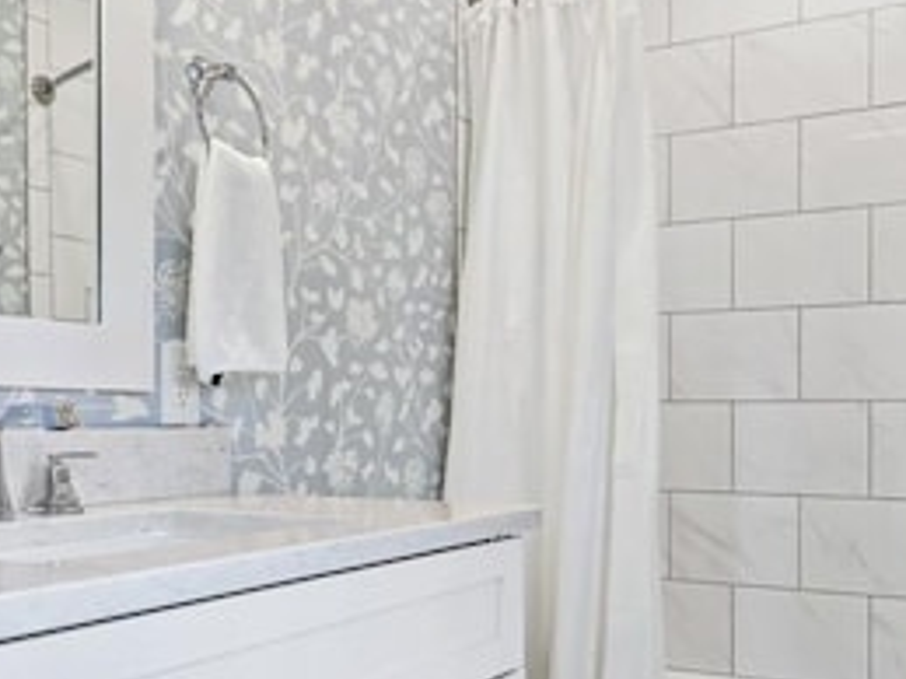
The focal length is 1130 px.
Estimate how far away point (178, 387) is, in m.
1.66
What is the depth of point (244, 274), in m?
1.68
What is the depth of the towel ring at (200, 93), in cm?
170.2
